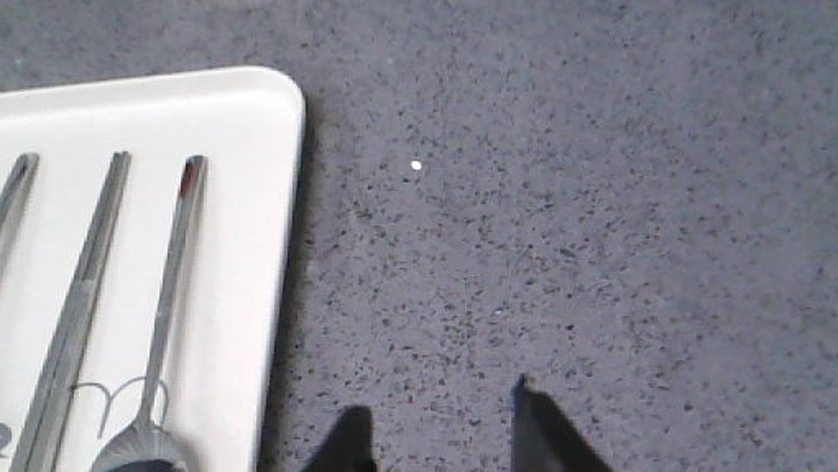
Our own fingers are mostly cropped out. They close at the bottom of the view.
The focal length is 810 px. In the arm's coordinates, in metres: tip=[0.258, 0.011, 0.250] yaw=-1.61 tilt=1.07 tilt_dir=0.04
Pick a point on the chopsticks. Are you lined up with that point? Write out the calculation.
Chopsticks: pixel (61, 354)
Where the gripper would land if lowered straight down: below the picture
Offset right in the picture ≈ -0.166 m
Offset up in the picture ≈ 0.118 m
Picture right, in the arm's axes = (cos(yaw), sin(yaw)) = (cos(-1.61), sin(-1.61)) = (-0.039, -0.999)
Picture up, in the arm's axes = (-sin(yaw), cos(yaw)) = (0.999, -0.039)
Move = offset right · picture right + offset up · picture up = -0.166 · (-0.039, -0.999) + 0.118 · (0.999, -0.039) = (0.124, 0.161) m
Goal = tip + move = (0.258, 0.011) + (0.124, 0.161) = (0.382, 0.172) m
Length of the move = √(0.124² + 0.161²) = 0.203 m
Lined up (within 0.02 m)? 0.203 ≥ 0.02, so no
